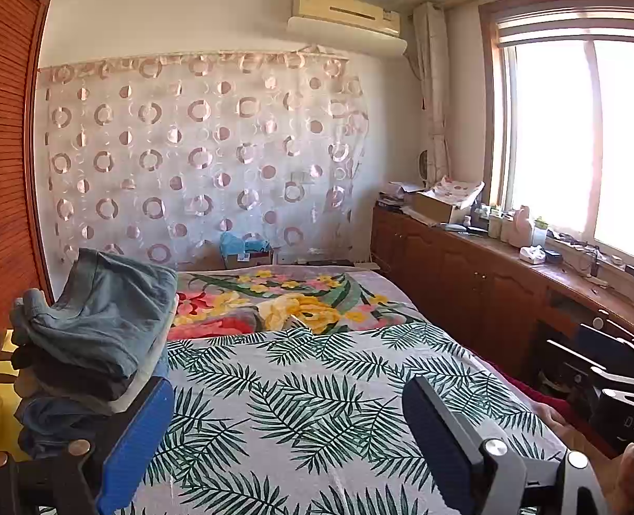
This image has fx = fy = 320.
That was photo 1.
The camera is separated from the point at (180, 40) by 1.62m.
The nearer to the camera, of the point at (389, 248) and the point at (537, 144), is the point at (537, 144).
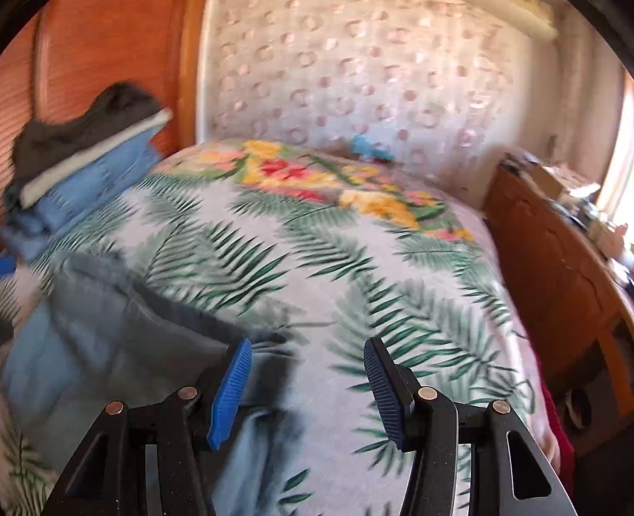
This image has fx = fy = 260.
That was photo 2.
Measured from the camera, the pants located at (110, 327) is 0.15m away.
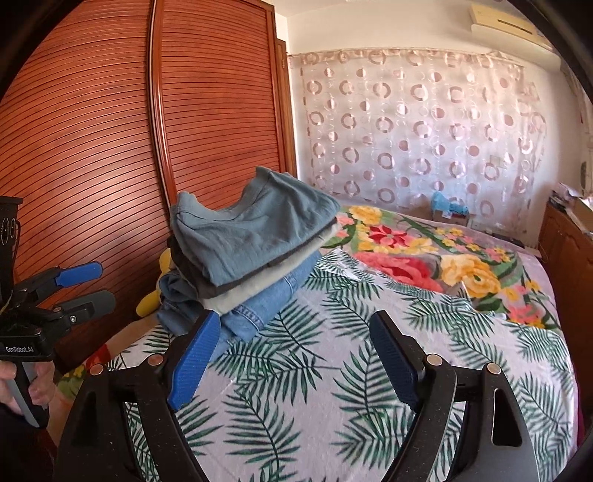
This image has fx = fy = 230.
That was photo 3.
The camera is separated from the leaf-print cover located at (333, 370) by 0.24m.
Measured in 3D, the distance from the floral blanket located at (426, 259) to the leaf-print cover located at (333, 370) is 0.80m.
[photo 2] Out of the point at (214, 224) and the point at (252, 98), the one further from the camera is the point at (252, 98).
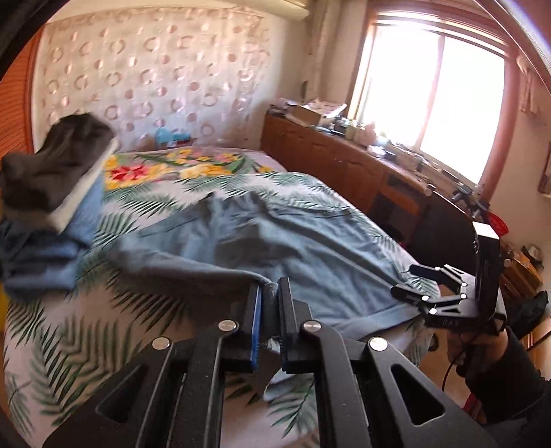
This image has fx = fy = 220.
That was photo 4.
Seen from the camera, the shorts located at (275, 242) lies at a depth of 0.28m.
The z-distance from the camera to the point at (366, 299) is 0.25m.
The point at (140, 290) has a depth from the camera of 0.19m.
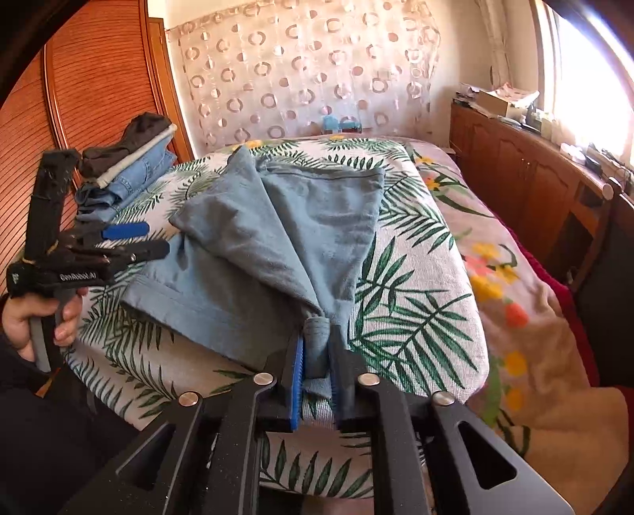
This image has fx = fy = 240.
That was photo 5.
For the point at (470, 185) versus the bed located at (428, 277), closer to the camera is the bed located at (428, 277).
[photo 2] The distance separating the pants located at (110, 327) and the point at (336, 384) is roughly 0.17m.
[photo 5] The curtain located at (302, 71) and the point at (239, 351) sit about 2.16m from each other.
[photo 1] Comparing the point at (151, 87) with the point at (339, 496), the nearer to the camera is the point at (339, 496).
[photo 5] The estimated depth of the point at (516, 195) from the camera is 0.96m.
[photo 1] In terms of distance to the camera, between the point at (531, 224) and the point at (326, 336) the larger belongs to the point at (531, 224).
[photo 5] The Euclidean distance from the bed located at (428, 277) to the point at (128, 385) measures 0.28m.
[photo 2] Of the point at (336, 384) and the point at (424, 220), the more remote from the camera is the point at (424, 220).
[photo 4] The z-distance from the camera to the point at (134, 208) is 0.30m.
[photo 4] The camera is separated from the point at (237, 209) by 0.35m.
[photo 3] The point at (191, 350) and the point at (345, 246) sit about 0.94m from each other.
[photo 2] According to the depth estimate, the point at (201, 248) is 0.23m from the camera.
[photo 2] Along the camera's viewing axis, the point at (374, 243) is 0.28m out.
